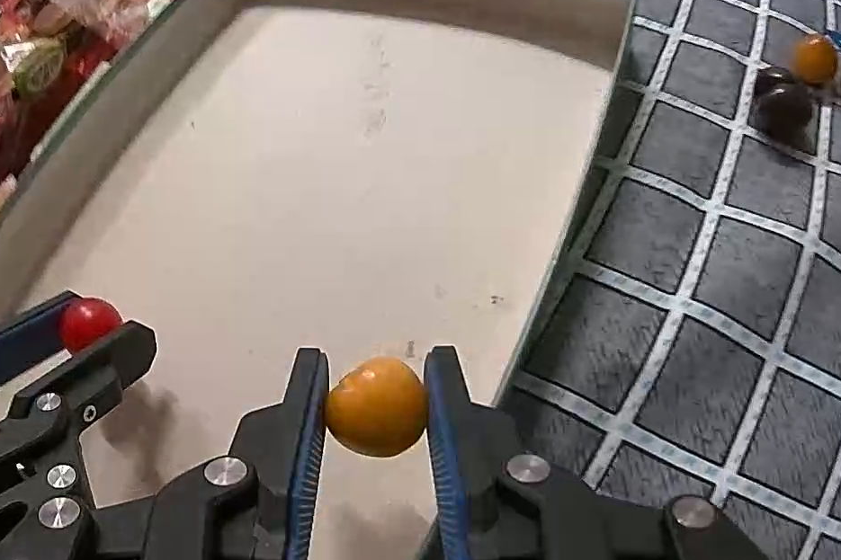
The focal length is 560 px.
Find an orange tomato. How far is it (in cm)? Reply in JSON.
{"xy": [377, 407], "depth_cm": 10.6}
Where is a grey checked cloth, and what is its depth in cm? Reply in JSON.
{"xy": [746, 333], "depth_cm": 14.5}
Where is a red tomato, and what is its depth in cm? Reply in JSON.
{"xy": [88, 323], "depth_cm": 15.7}
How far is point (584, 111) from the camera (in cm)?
20.0
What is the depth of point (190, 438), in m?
0.168
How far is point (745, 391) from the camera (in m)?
0.137
